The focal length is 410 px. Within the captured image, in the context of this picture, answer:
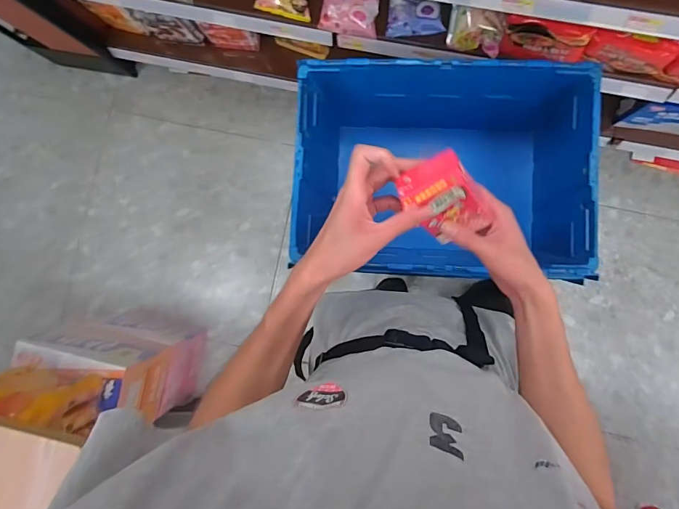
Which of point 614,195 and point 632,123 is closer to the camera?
point 632,123

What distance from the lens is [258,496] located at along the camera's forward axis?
252 mm

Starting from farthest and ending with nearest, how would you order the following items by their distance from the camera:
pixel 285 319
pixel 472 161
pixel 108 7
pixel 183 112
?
pixel 183 112, pixel 108 7, pixel 472 161, pixel 285 319

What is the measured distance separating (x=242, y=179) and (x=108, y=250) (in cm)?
55.1

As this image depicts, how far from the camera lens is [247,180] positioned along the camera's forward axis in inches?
59.50

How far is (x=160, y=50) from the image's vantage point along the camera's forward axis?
146.9 centimetres

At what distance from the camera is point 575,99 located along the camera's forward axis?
759 millimetres

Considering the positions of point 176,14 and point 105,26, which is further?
point 105,26

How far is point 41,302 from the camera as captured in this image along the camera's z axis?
1.599 metres

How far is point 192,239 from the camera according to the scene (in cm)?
156.1

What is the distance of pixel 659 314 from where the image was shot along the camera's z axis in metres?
1.301

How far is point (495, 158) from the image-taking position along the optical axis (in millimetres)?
983

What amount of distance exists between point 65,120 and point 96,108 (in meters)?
0.119

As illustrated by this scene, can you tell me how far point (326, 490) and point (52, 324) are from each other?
1.665m

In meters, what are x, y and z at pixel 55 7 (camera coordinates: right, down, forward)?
(-0.840, -0.743, 1.269)

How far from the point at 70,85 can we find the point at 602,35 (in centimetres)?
172.1

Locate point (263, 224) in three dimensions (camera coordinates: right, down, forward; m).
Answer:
(-0.264, -0.114, 1.492)

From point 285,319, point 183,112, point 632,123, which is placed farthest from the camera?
point 183,112

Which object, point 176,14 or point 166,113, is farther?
point 166,113

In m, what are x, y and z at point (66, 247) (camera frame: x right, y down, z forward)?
(-0.989, -0.034, 1.607)

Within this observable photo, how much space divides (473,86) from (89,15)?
4.079 ft

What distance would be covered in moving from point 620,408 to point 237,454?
1.485 m

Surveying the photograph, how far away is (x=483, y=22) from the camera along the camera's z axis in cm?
94.7
